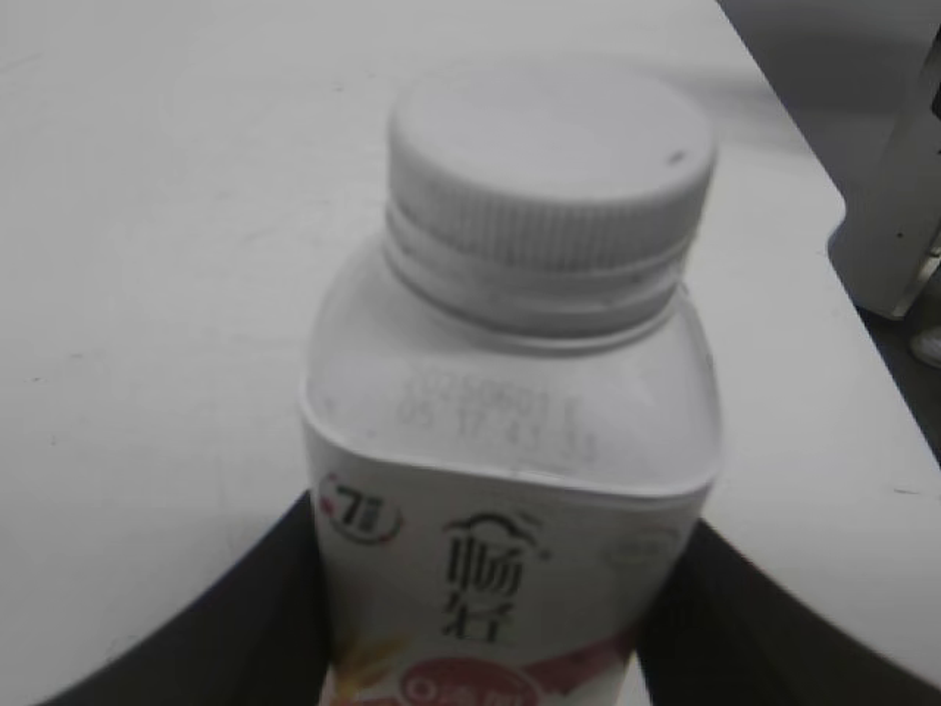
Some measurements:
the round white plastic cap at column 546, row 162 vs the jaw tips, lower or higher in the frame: Higher.
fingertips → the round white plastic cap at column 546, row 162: 0.068 meters.
